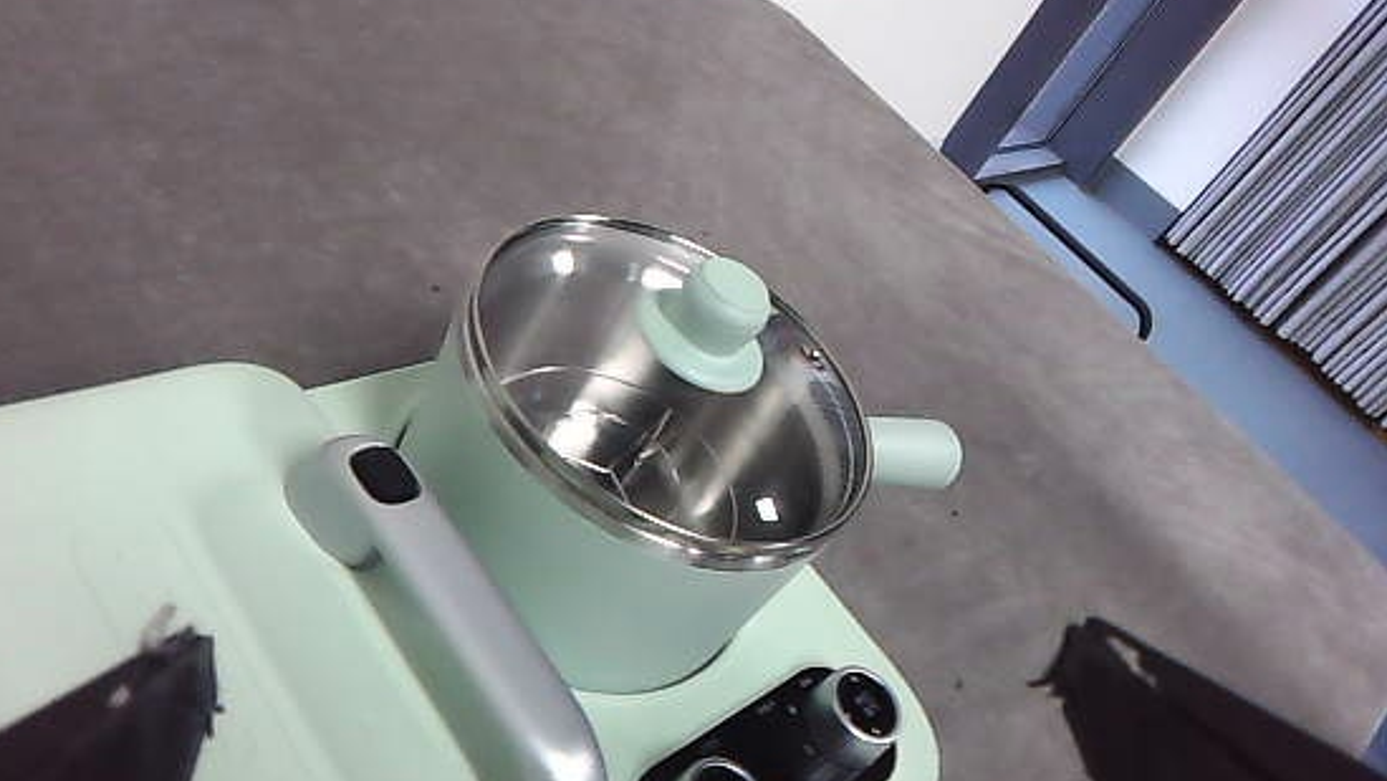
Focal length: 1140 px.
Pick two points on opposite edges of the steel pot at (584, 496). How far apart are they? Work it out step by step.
Physical size ≈ 15.6 cm
Edge pixels: (519, 233), (780, 584)
Size in the image = √((780 − 519)² + (584 − 233)²) = 437 px
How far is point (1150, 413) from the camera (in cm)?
87.0
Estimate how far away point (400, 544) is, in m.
0.328
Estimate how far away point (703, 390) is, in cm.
38.9
